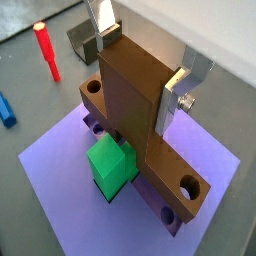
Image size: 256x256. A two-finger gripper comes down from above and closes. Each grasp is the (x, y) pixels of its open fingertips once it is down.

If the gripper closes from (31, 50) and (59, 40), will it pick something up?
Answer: Yes

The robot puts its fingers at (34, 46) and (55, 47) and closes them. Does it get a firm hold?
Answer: Yes

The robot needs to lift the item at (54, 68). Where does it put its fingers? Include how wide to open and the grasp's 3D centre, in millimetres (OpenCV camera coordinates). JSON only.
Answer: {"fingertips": [[34, 49], [56, 41]], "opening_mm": 44, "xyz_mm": [-165, -131, 322]}

